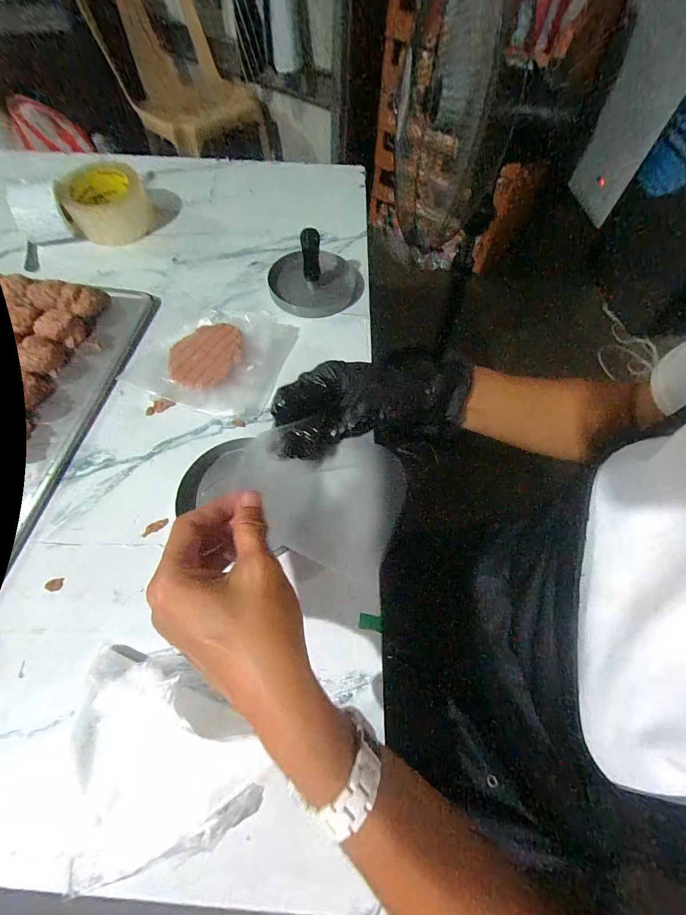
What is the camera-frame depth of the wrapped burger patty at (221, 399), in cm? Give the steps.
Edges: (127, 366), (283, 366)
True span across the line of sight ≈ 17.3 cm
Span in pixels = 283 - 127 = 156 px
Focal length ≈ 370 px
Depth = focal length · true span / span in pixels = 370 · 17.3 / 156 = 41.0 cm
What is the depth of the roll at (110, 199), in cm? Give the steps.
Edges: (58, 202), (151, 202)
True span across the line of sight ≈ 12.6 cm
Span in pixels = 151 - 58 = 93 px
Depth = focal length · true span / span in pixels = 370 · 12.6 / 93 = 50.1 cm
